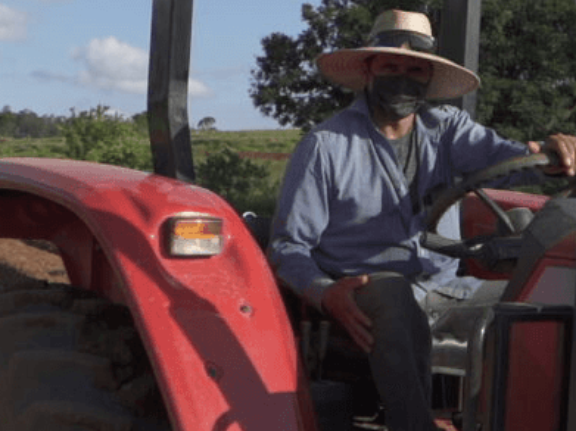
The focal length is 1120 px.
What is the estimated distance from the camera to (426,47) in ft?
10.3

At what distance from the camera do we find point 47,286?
9.54 ft

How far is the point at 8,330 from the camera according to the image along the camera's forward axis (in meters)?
2.55

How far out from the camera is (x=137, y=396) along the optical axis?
2325 mm

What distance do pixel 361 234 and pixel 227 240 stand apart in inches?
22.2

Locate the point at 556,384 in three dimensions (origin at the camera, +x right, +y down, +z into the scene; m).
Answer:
(0.45, 0.28, 1.84)

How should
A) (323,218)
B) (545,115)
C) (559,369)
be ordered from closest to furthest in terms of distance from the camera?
(559,369) → (323,218) → (545,115)

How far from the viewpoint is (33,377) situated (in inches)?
94.1

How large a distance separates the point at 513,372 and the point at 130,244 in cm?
86

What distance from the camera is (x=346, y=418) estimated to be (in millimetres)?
2530

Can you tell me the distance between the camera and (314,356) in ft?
8.75

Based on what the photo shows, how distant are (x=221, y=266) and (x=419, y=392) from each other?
0.52 m

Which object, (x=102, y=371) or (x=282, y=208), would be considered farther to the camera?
(x=282, y=208)

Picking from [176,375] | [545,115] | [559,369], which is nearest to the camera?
[559,369]

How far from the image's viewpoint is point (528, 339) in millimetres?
1975

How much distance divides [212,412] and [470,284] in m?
1.15

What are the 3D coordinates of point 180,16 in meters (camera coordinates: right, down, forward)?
(-0.26, -0.48, 2.73)

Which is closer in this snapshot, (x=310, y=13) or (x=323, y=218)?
(x=323, y=218)

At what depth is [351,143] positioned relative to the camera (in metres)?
2.91

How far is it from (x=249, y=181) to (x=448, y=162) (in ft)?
75.7

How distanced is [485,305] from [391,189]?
390 mm

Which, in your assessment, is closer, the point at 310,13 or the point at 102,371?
the point at 102,371

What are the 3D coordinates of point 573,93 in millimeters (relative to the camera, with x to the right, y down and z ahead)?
(6102, -2612, 23579)
